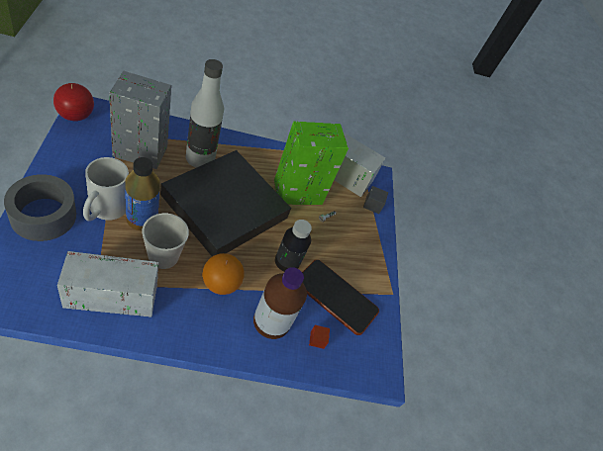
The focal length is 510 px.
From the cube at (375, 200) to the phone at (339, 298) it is 238 millimetres.
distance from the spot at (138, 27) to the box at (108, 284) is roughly 2201 millimetres
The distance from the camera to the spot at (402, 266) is 2084 millimetres.
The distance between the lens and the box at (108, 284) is 742 millimetres.
